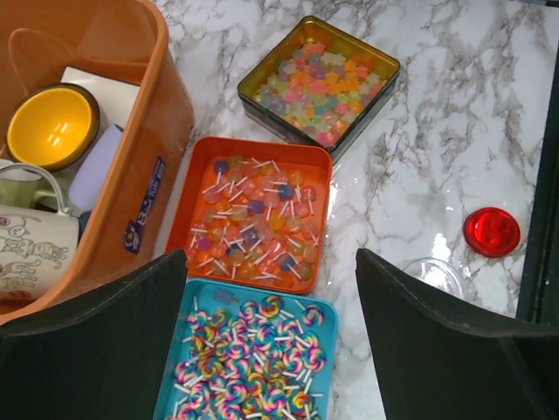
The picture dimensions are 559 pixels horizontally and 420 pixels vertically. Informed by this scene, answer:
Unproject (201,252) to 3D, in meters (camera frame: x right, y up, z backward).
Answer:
(-0.108, -0.051, -0.458)

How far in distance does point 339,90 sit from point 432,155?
0.544 ft

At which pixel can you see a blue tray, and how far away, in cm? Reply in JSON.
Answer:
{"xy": [325, 367], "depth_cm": 39.7}

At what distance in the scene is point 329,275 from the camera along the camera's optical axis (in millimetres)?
437

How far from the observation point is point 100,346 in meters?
0.08

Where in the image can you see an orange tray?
(325, 201)

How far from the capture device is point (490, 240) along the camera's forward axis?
418 mm

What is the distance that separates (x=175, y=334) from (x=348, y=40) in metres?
0.47

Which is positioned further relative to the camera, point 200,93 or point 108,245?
point 200,93

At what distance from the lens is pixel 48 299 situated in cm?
28.6

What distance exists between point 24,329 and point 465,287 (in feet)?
1.47

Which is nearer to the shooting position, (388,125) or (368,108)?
(368,108)

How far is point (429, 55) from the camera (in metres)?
0.53

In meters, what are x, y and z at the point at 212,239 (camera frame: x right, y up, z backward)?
(-0.092, -0.033, -0.457)

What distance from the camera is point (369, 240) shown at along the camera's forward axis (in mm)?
446

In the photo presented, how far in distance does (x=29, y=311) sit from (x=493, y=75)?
64.2cm

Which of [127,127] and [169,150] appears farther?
[169,150]

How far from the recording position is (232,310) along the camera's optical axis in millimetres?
429

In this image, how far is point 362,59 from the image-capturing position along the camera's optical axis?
511 millimetres

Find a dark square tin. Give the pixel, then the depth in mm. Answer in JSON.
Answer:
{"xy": [262, 105], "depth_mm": 468}
